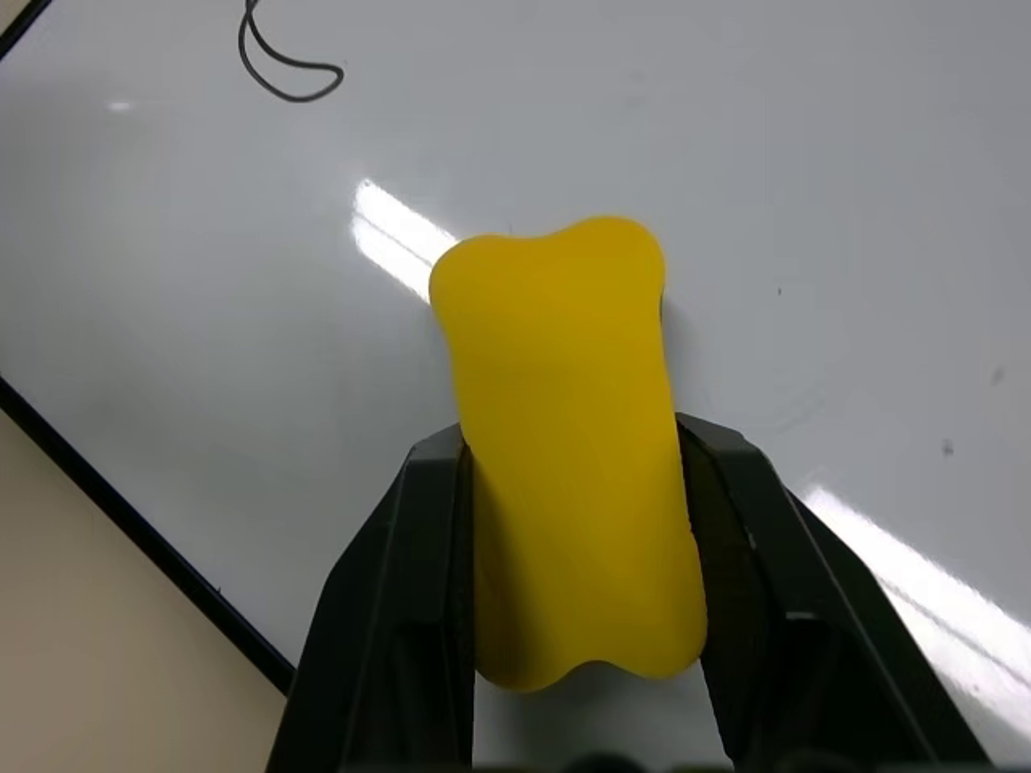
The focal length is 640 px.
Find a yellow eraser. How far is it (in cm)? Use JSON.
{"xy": [585, 551], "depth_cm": 8.1}
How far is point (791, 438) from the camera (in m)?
0.108
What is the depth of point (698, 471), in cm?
8.3
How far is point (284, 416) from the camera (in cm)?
12.0
